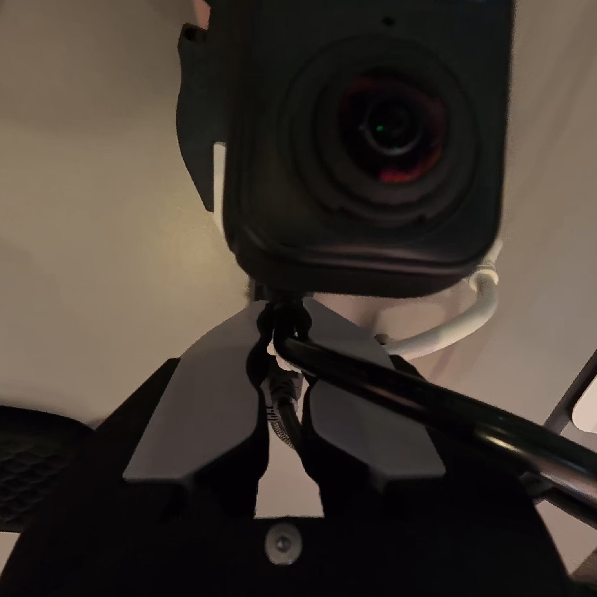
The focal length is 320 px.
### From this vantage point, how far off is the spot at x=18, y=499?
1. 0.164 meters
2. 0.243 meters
2. 0.243 meters

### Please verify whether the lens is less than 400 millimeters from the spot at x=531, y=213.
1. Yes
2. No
1. Yes

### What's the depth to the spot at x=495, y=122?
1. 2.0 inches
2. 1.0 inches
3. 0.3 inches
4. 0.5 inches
1. 2.0 inches

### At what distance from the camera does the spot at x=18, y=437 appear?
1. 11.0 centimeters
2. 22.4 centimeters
2. 22.4 centimeters

